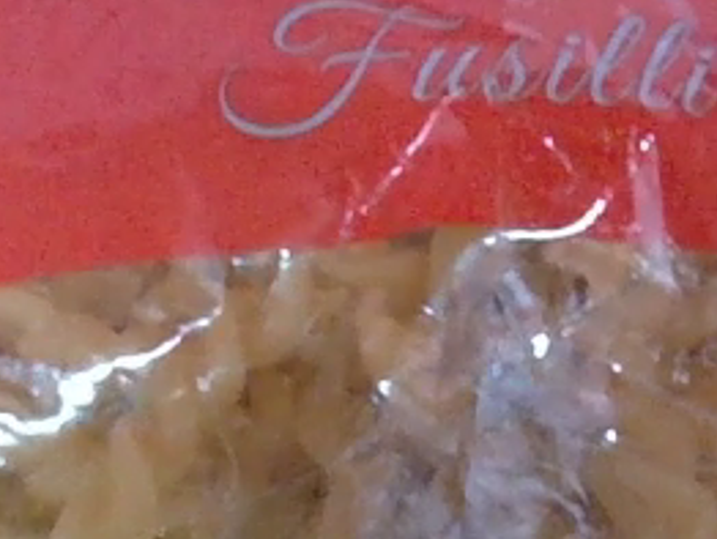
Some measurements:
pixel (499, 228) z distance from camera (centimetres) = 8
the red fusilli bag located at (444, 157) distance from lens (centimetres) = 8
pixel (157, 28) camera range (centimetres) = 8
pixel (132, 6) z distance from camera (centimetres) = 9
